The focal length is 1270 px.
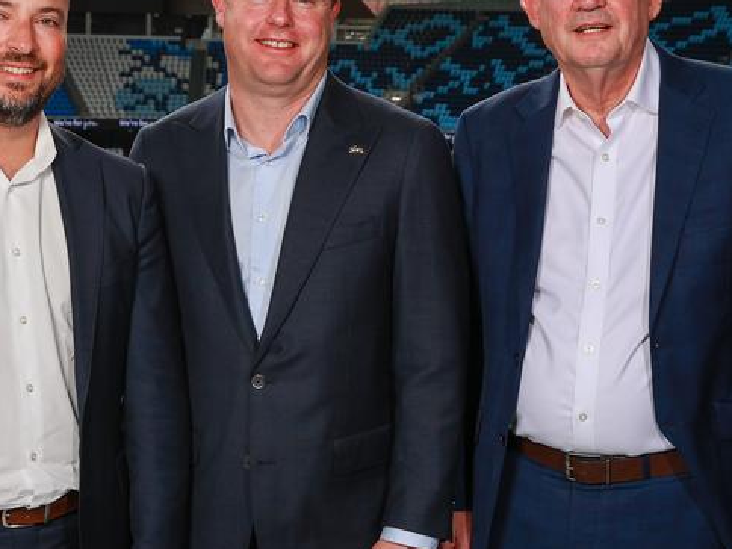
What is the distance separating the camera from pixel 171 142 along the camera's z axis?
2.65 metres

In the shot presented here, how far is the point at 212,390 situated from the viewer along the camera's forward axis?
2.51 metres

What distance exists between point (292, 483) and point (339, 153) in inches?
26.1

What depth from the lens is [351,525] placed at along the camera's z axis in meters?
2.53

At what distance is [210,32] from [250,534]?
33.1 meters

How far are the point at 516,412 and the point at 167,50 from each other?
1210 inches

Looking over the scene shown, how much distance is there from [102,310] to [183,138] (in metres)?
0.42

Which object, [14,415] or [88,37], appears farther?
[88,37]

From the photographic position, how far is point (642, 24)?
2.66 m

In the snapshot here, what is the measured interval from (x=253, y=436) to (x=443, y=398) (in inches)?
15.1

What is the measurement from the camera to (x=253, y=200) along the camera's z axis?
101 inches

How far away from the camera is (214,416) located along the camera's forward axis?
251 cm

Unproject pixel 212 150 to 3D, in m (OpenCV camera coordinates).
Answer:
(-0.32, -0.26, 2.61)

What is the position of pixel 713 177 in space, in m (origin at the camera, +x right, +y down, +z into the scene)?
(0.72, -0.20, 2.65)

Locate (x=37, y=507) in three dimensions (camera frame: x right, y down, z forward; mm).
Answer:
(-641, 454, 2440)

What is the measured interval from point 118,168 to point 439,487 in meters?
0.91

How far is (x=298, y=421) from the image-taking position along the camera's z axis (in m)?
2.47

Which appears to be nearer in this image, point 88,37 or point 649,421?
point 649,421

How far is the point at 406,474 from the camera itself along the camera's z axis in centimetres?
252

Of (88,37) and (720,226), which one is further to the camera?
(88,37)

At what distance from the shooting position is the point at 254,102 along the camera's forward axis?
257 centimetres
